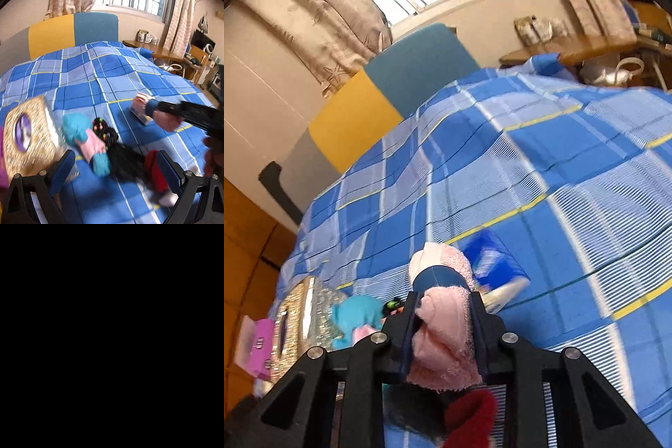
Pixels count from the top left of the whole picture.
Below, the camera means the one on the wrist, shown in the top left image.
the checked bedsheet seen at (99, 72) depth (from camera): 0.465 metres
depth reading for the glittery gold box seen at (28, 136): 0.121 metres
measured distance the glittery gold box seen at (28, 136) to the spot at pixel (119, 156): 0.169 metres
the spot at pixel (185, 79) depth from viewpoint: 0.548 metres
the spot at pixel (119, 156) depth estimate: 0.196 metres
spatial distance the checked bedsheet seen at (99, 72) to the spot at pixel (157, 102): 0.351 metres
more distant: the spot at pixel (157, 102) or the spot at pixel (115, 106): the spot at pixel (115, 106)
